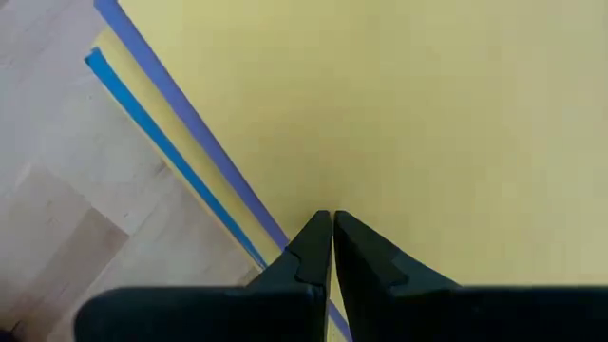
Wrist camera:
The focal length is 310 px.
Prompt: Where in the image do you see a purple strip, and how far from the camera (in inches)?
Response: [181, 114], 4.6 inches

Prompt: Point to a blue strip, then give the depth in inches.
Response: [153, 128], 4.7 inches

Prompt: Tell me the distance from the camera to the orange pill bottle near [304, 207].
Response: I can't see the orange pill bottle here.

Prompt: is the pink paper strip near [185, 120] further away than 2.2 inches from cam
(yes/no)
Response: I can't see the pink paper strip here.

